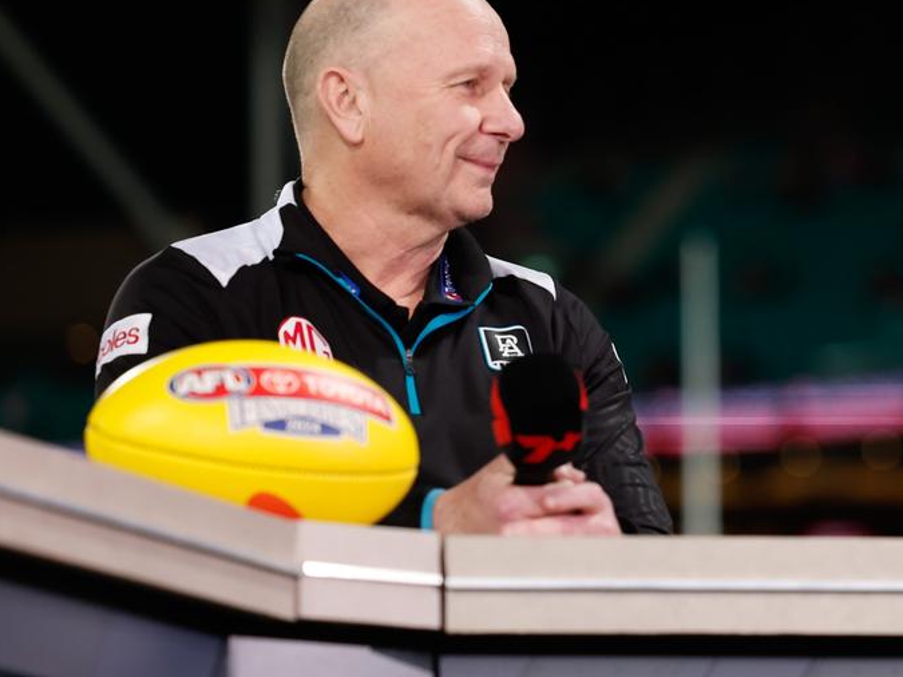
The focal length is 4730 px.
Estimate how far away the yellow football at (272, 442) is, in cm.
349.7
